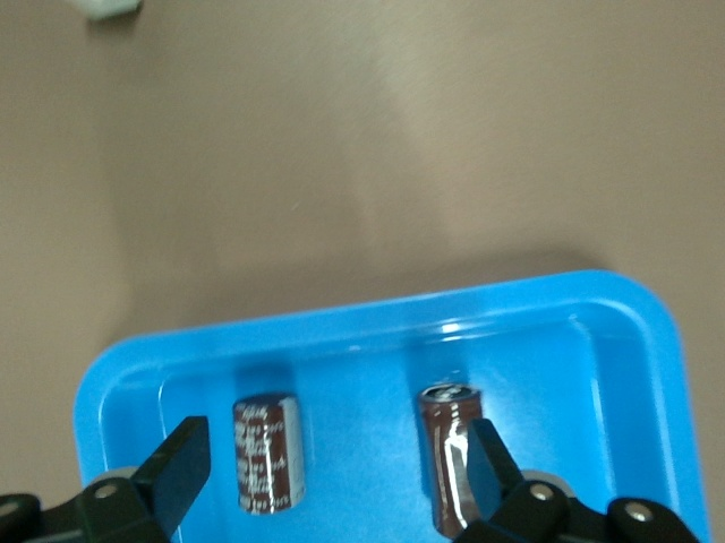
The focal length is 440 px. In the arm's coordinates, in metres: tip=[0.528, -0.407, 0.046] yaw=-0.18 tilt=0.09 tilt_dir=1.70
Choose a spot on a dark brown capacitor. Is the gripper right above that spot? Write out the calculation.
Dark brown capacitor: at (267, 436)
Spot straight below the gripper: (348, 403)
Gap right in the picture ≈ -0.032 m
Gap up in the picture ≈ -0.007 m
Picture right, in the arm's axes = (cos(yaw), sin(yaw)) = (cos(-0.18), sin(-0.18)) = (0.984, -0.179)
Picture up, in the arm's axes = (-sin(yaw), cos(yaw)) = (0.179, 0.984)
Move = gap right × picture right + gap up × picture up = -0.032 × (0.984, -0.179) + (-0.007) × (0.179, 0.984) = (-0.033, -0.001) m
New position = tip + move = (0.528, -0.407) + (-0.033, -0.001) = (0.495, -0.408) m
Distance to move = √((-0.033)² + (-0.001)²) = 0.033 m
Lined up (within 0.02 m)? 0.033 ≥ 0.02, so no
